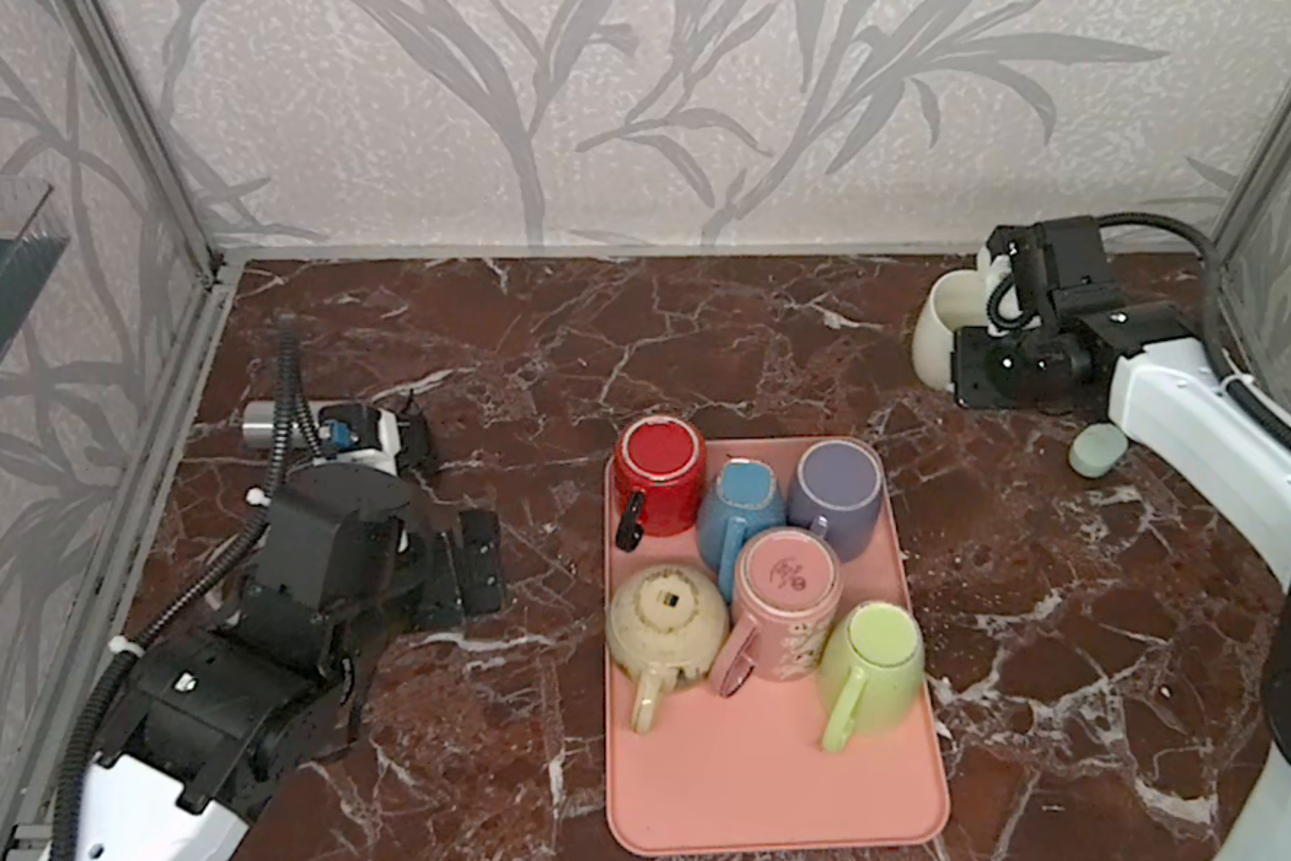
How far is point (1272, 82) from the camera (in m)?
1.114
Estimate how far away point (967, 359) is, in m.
0.848
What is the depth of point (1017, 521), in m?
1.018
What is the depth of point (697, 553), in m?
0.999
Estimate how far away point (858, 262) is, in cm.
123.9
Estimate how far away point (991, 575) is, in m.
0.981
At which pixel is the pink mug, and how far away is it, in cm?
(787, 571), 85.6 cm
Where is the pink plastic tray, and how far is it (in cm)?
(877, 574), 98.2 cm
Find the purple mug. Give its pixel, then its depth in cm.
(838, 479), 94.6 cm
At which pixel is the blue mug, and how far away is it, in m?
(744, 494), 0.910 m
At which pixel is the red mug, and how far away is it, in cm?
(660, 455), 96.1 cm
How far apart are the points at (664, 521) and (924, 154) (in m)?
0.513
